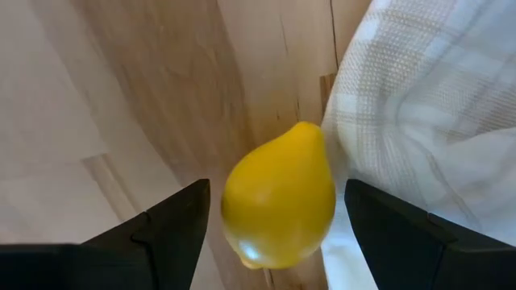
For the yellow lemon-shaped plastic toy to end up at the checked folded cloth at (427, 113), does it shift right or left? -> right
In this photo, would you say the yellow lemon-shaped plastic toy is down or up from the checked folded cloth at (427, 113)? -> down
Would the fingertips undershoot the checked folded cloth at (427, 113) if the gripper advanced 22 mm? Yes or no? -> No
